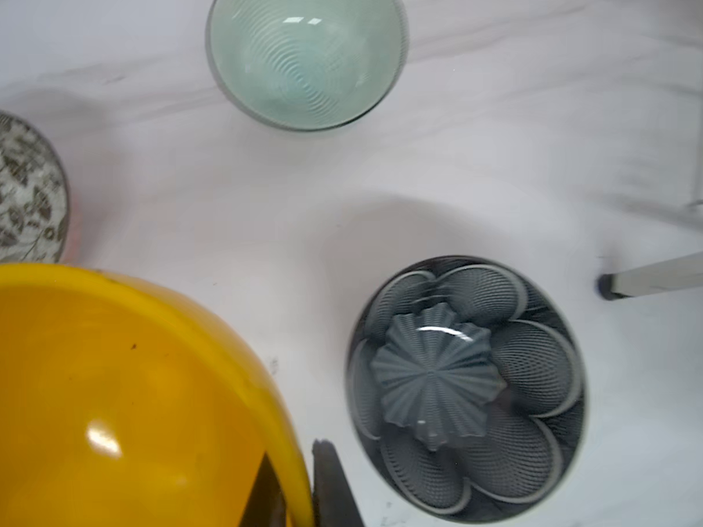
Input: How far away from the viewer does the spot at <303, 85> sit? Roughly is fine.
Output: 0.26 meters
Input: Checking: how far is the spot at <478, 336> from my camera right now? Roughly is fine.
Output: 0.24 meters
Input: Tell me the depth offset from the spot at <436, 464> to the spot at <276, 180>. Roughly is fine.
Output: 0.04 meters
Input: the depth at the spot at <605, 153>? Roughly is fine.
Output: 0.30 meters
Input: Camera-to-spot at <464, 79> range? Roughly is fine.
Output: 0.29 meters
Input: what is distance of the spot at <97, 472> to the camera
Roughly is fine.
Output: 0.12 meters
Input: What's the distance between the spot at <464, 79> and the spot at <478, 336>? Roughly is fine.
Output: 0.17 meters
